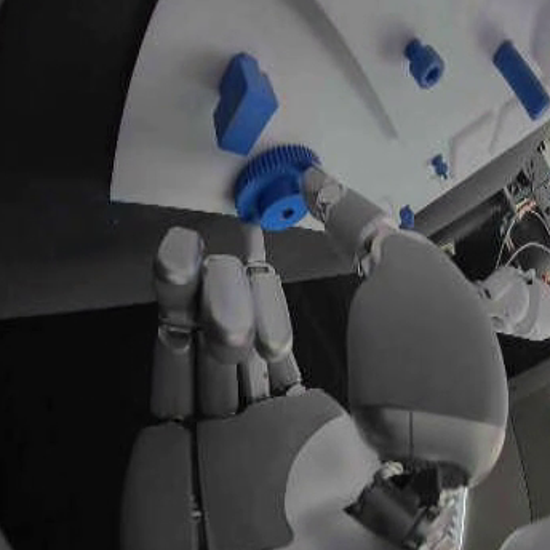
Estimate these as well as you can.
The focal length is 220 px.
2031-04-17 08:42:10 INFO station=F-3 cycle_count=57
How far from the camera would you say the blue block at (243, 101) is in millimeters? Digits only. 56
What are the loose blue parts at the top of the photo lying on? A white surface
Please report the distance between the lens and the gear at (274, 187). Report lengths in millimeters. Digits only. 119
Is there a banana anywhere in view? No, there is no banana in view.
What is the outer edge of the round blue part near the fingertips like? It has a row of small ridged teeth along its edge.
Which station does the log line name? The log line names station F-3.
